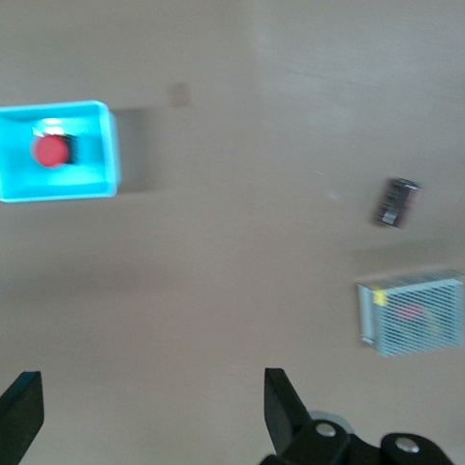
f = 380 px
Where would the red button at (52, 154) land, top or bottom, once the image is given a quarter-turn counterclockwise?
bottom
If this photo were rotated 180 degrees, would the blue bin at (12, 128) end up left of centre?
no
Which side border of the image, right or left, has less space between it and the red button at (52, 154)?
left
